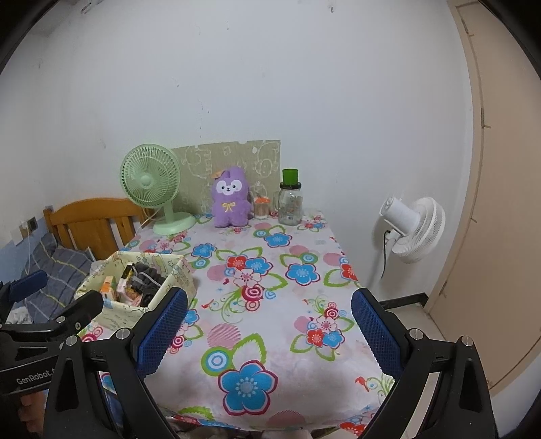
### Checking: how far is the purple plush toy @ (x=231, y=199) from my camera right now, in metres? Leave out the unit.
0.694

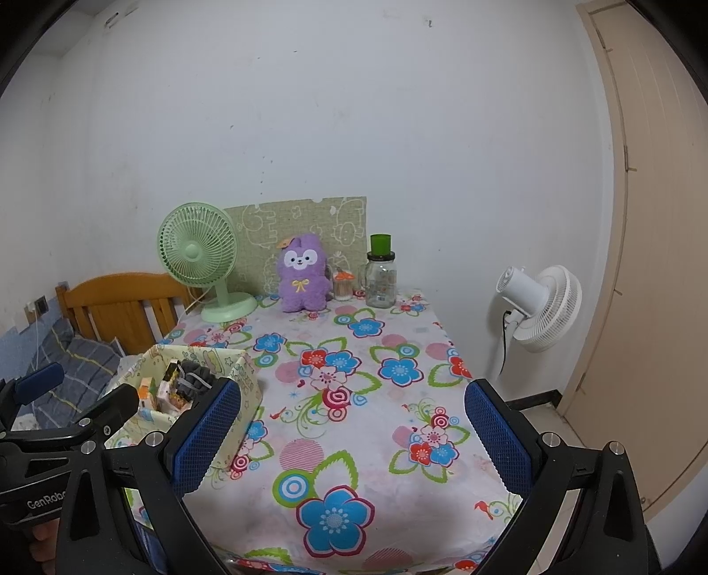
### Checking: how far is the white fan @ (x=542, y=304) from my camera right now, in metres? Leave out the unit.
0.667

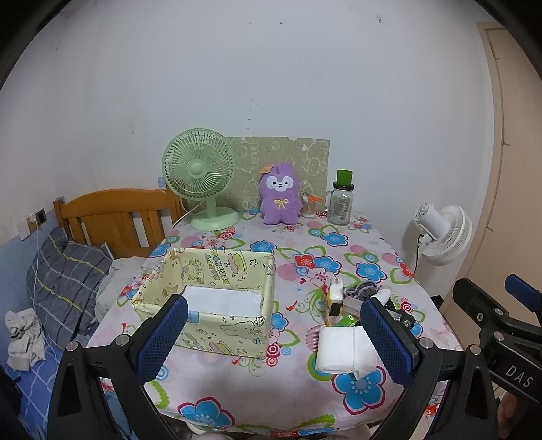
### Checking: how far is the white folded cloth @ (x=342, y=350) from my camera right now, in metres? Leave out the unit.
0.250

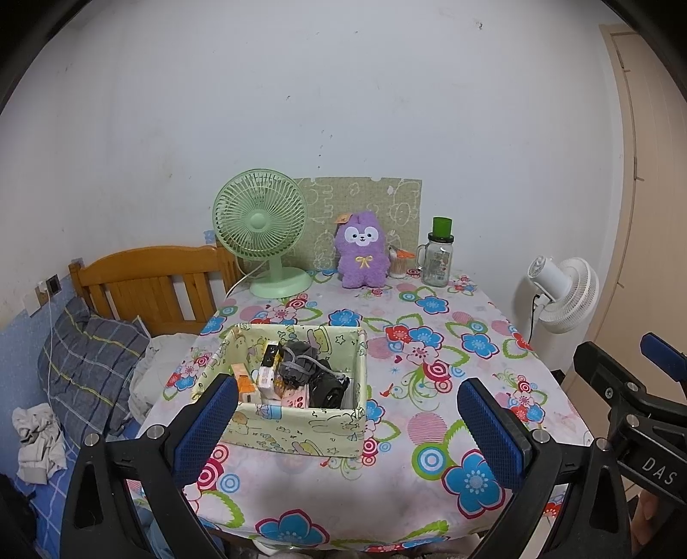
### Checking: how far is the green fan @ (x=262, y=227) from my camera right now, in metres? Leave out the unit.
0.532

